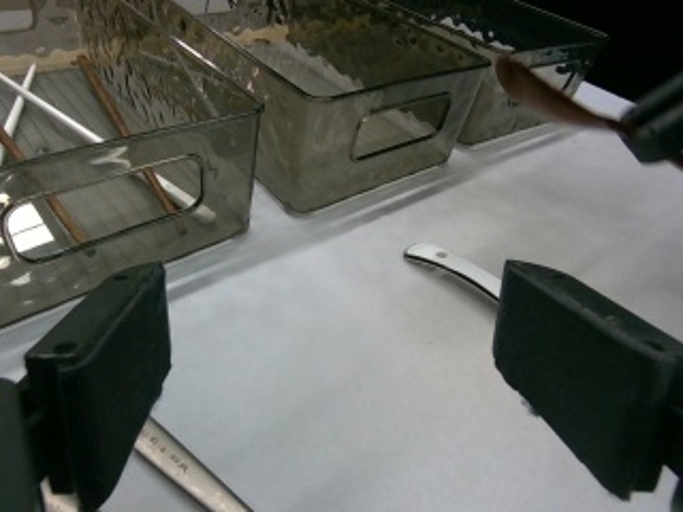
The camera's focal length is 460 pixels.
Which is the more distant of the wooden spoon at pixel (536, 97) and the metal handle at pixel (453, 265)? The metal handle is the farther one.
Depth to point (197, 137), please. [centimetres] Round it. Estimated at 19 cm.
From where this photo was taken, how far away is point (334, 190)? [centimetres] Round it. Looks like 28 cm.
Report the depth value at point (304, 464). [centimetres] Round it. 17 cm from the camera.
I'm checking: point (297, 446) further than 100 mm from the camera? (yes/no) yes
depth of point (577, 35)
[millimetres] I'd estimate 425 mm.
